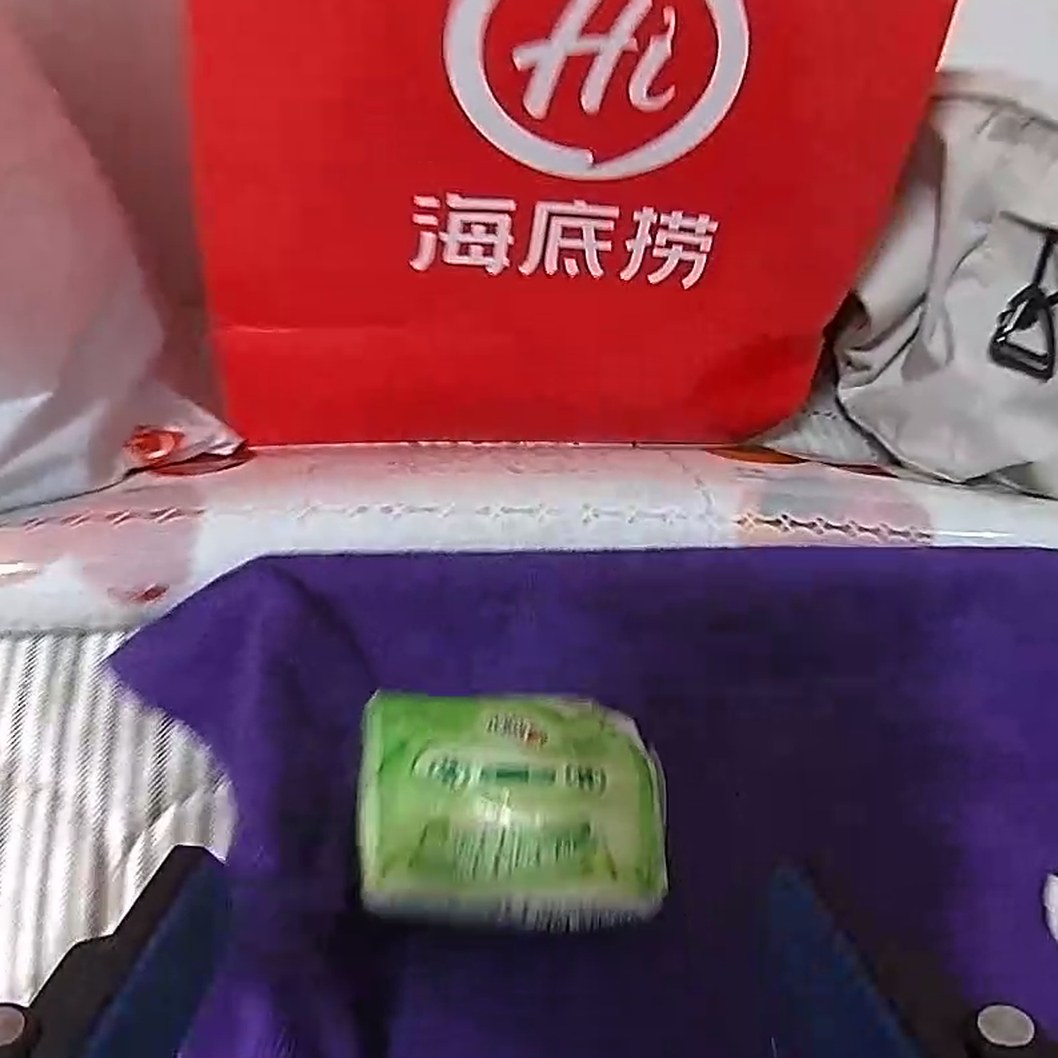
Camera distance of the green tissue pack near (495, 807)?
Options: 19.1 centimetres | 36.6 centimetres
19.1 centimetres

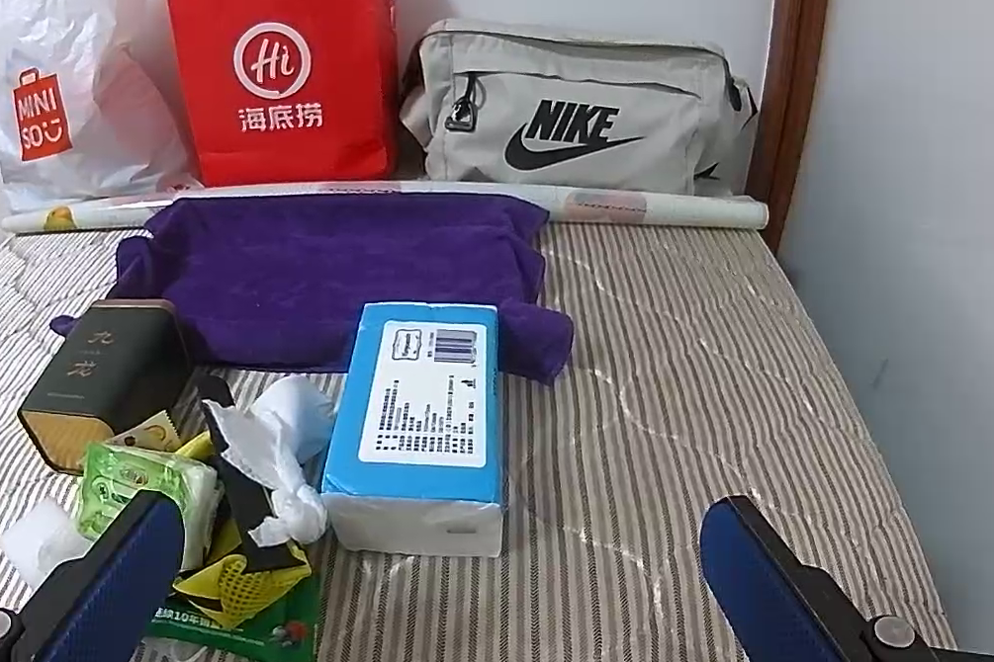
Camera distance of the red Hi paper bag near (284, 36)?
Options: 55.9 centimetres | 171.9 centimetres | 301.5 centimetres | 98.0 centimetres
55.9 centimetres

